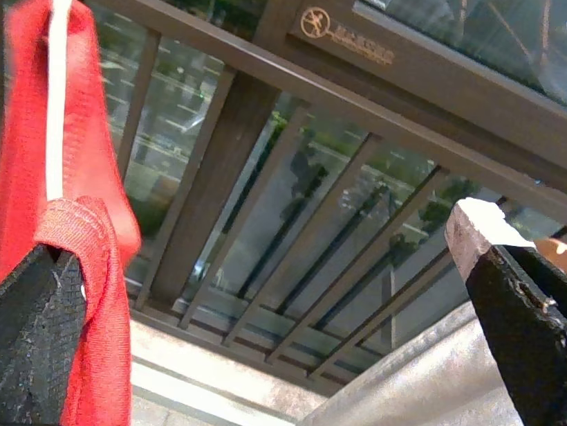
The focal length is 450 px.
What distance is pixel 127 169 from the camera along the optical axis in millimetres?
860

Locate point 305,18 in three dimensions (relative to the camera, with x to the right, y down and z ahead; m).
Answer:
(0.030, -0.271, 0.635)

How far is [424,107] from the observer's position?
692mm

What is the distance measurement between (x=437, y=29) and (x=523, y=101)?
0.17 metres

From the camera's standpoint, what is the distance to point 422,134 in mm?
696

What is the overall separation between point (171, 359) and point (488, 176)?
88.6cm

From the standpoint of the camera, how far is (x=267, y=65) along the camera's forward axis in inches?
25.74

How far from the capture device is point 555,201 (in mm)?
731

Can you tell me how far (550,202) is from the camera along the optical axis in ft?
2.40

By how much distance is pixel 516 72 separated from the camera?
66.4cm

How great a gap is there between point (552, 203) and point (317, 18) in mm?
460

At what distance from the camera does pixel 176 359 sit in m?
1.17

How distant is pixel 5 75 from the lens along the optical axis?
72.8 centimetres

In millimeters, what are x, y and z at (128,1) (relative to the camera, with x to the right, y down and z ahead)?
(-217, -297, 615)

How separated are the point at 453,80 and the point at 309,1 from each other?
23.3 centimetres

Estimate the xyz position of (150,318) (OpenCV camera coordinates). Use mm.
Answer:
(-358, 283, 1163)

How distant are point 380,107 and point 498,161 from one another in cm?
20.8
